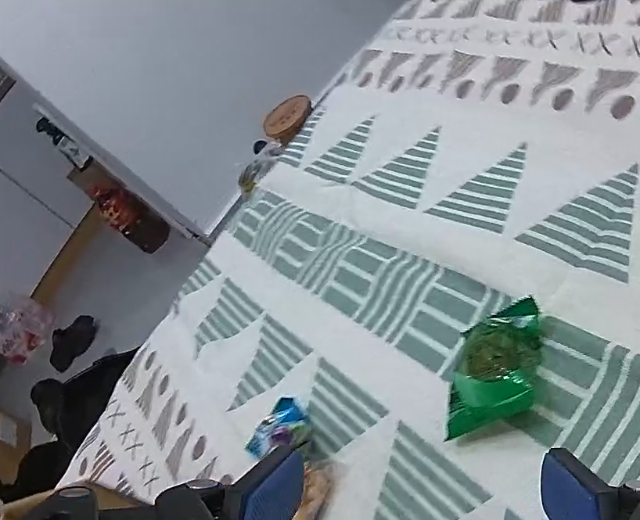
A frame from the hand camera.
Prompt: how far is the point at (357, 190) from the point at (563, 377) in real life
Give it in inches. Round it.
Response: About 9 inches apart.

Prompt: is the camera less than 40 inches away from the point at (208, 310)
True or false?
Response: true

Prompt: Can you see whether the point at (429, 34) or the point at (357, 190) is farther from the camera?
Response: The point at (429, 34) is farther.

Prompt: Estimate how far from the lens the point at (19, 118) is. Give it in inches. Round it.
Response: Roughly 87 inches from the viewpoint.

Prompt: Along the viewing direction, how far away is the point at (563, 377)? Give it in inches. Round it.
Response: About 9 inches from the camera.

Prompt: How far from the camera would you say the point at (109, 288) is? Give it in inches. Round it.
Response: It's 78 inches away.

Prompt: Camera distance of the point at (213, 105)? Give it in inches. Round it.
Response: The point at (213, 105) sits about 56 inches away.

